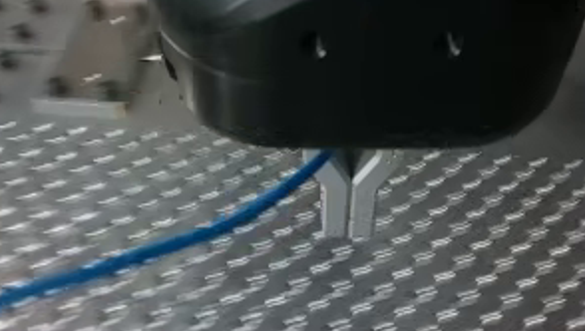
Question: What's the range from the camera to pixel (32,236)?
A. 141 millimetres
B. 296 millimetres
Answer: B.

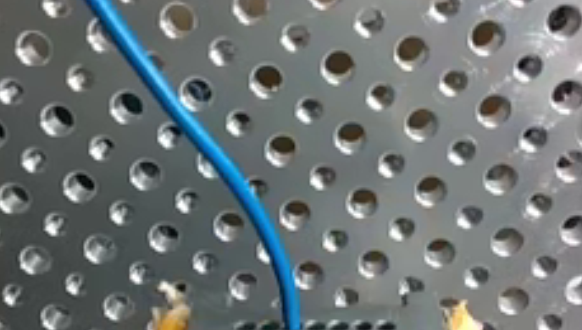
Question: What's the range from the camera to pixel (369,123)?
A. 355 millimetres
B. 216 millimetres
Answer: B.

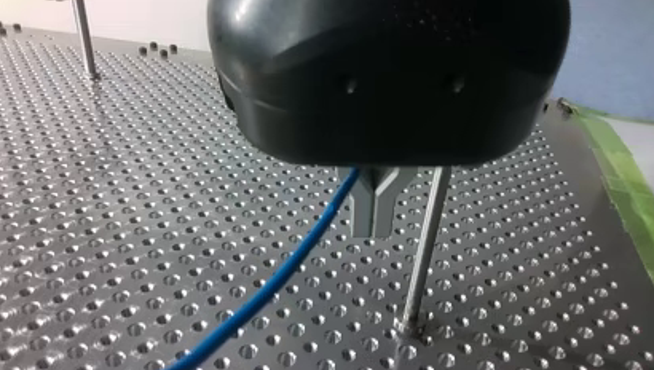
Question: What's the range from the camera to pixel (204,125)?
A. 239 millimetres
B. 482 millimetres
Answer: B.

